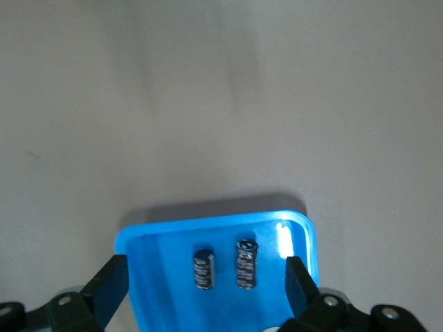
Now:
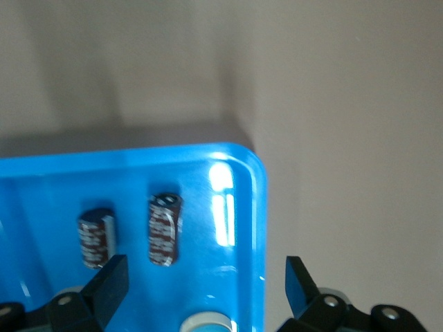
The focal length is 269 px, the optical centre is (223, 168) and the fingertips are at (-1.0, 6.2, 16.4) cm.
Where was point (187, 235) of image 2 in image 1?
[262, 268]
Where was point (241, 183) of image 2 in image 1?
[297, 234]
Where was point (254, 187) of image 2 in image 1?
[306, 236]
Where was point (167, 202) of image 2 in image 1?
[248, 246]
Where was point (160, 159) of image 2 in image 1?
[243, 221]
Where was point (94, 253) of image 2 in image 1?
[203, 279]
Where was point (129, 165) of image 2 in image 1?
[225, 226]
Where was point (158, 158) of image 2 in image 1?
[241, 220]
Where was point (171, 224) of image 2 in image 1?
[251, 261]
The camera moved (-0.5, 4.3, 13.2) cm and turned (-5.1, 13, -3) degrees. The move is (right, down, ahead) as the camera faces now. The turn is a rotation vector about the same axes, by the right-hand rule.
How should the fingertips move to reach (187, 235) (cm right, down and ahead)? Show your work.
Match in image 1: (262, 268)
Lens distortion: small
With the camera's turn undone = (262, 268) rotated by (5.1, -13, 3) degrees = (196, 241)
Disparity in x = 196 - 187 = 9 px, too small to triangulate
Depth ~ 26.9 cm
Right of the camera = (x - centre x) * depth / focal length = (187 - 223) * 26.9 / 269 = -3.6 cm
Down from the camera = (y - centre y) * depth / focal length = (235 - 168) * 26.9 / 269 = 6.7 cm
From the fingertips = (right, down, depth) - fingertips = (-3.6, 6.7, 26.9) - (-1.0, 6.2, 16.4) = (-2.6, 0.5, 10.5) cm
Between the fingers? no
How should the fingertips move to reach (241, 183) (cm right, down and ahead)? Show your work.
Match in image 1: (297, 234)
Lens distortion: small
With the camera's turn undone = (297, 234) rotated by (5.1, -13, 3) degrees = (231, 209)
Disparity in y = 209 - 183 = 26 px
Pixels from centre = 209 - 168 = 41 px
Depth = (focal length * move down - pixels from centre * move ahead) / disparity = (269 * 4.3 - 41 * 13.2) / 26 = (1156.7 - 541.2) / 26 = 615.5 / 26 = 23.7 cm
Right of the camera = (x - centre x) * depth / focal length = (241 - 223) * 23.7 / 269 = 1.6 cm
Down from the camera = (y - centre y) * depth / focal length = (183 - 168) * 23.7 / 269 = 1.3 cm
From the fingertips = (right, down, depth) - fingertips = (1.6, 1.3, 23.7) - (-1.0, 6.2, 16.4) = (2.6, -4.9, 7.3) cm
Between the fingers? no
